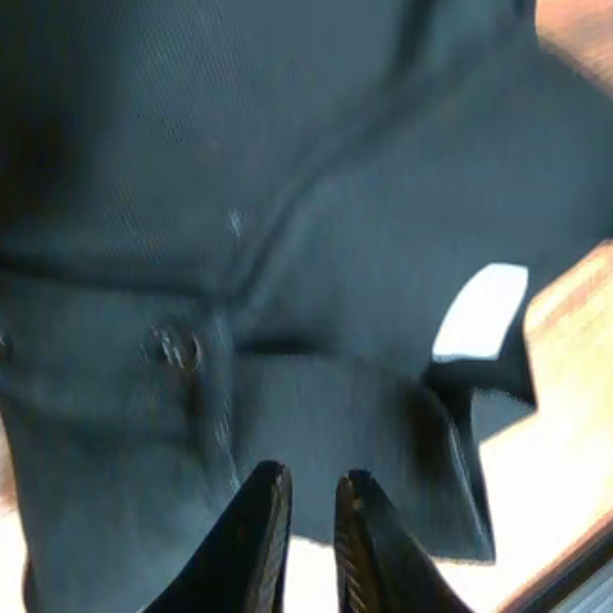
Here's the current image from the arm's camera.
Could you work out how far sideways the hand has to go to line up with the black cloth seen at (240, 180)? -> Measured sideways from the fingers, the position of the black cloth seen at (240, 180) is 2.3 cm left.
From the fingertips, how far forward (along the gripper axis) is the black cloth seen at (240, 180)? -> Looking down the gripper's axis, the fingertips are behind the black cloth seen at (240, 180) by 11.2 cm.
